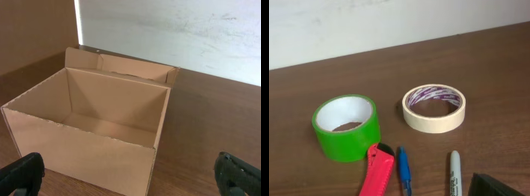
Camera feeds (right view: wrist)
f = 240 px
Question: pixel <345, 172> or the orange cutter @ <372, 194> nearer to camera
(1) pixel <345, 172> (2) the orange cutter @ <372, 194>
Answer: 2

Question: From where this photo was taken, how far away is pixel <403, 59>?
(1) 0.267 m (2) 0.128 m (3) 0.061 m (4) 0.557 m
Answer: 4

Question: Where along the depth axis is pixel <357, 58>, counting from the camera?
(1) 2.309 m (2) 0.591 m (3) 1.168 m (4) 0.299 m
Answer: 2

Question: What is the distance between the camera and pixel <353, 39>?
(1) 0.595 m (2) 0.988 m (3) 0.358 m (4) 0.215 m
Answer: 1

Question: the depth at pixel <371, 46>?
(1) 1.164 m (2) 4.177 m (3) 0.614 m (4) 2.205 m
Answer: 3

